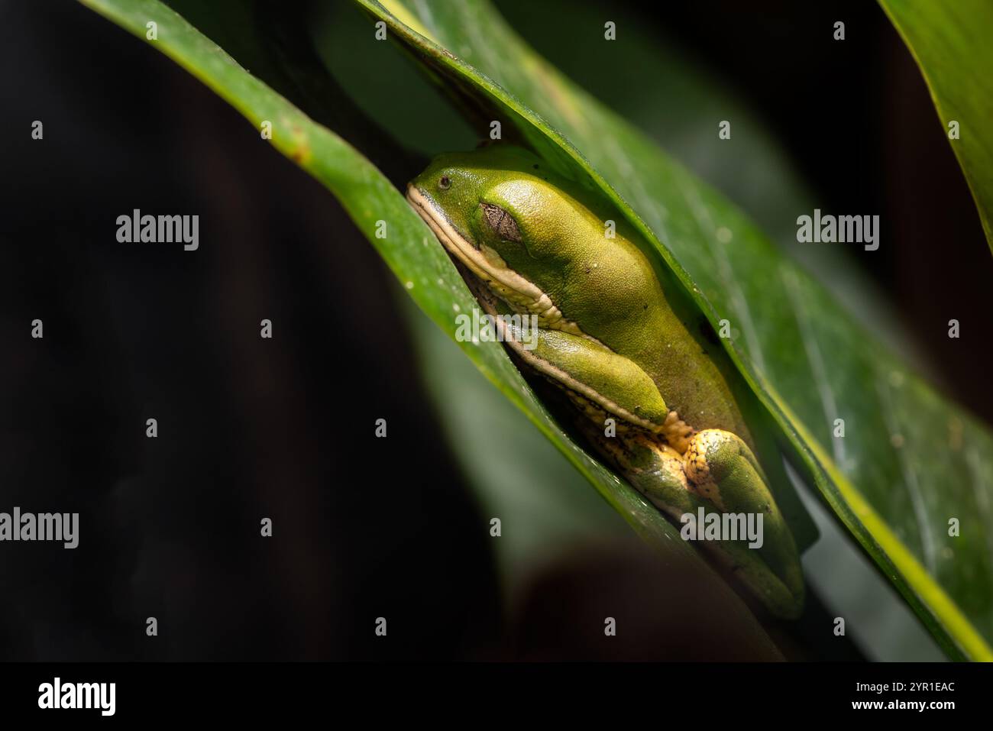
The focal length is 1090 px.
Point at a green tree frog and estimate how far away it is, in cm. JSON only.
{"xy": [614, 347], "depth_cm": 11.3}
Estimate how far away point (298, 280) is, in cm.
13.9
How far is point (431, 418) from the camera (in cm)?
14.0
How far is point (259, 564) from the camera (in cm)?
13.9
